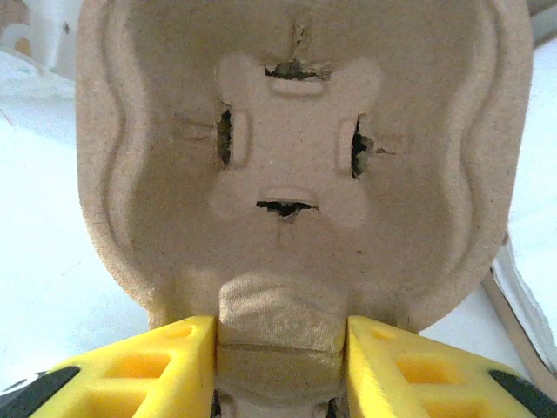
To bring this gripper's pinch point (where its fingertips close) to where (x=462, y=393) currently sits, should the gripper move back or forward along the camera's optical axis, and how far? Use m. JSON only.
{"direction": "back", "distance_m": 0.036}

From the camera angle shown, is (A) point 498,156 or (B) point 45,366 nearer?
(A) point 498,156

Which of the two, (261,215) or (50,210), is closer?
(261,215)

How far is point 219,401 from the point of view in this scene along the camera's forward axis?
0.286 ft

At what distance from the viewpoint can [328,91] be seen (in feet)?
0.335

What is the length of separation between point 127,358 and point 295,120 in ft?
0.250

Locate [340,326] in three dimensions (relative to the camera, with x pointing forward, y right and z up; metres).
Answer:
(0.080, 0.015, -0.027)

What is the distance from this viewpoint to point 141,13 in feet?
0.254

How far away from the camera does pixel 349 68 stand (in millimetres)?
99

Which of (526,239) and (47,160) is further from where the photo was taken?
(47,160)

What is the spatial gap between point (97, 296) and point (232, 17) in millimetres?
165

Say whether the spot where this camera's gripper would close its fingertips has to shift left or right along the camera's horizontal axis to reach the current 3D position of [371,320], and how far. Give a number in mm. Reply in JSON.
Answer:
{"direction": "right", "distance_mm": 22}

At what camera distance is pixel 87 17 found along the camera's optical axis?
0.074m

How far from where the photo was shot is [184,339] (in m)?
0.076

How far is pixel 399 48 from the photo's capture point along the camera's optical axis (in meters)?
0.089

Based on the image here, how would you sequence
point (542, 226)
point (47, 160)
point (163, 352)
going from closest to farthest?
1. point (163, 352)
2. point (542, 226)
3. point (47, 160)

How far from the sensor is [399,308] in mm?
84

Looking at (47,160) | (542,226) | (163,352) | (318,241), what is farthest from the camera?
(47,160)

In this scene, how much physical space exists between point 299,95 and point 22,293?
7.47 inches

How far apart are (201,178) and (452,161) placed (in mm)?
67

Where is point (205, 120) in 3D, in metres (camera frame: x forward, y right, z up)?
(0.098, -0.020, 0.025)

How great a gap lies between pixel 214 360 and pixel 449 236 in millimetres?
64

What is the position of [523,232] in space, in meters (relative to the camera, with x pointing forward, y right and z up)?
(0.139, 0.101, -0.009)

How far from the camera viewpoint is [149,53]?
80mm

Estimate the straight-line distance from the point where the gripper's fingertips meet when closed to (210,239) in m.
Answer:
0.032

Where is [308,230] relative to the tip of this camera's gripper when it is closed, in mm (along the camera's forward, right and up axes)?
(6, 8, 27)

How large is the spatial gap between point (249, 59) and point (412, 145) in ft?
0.173
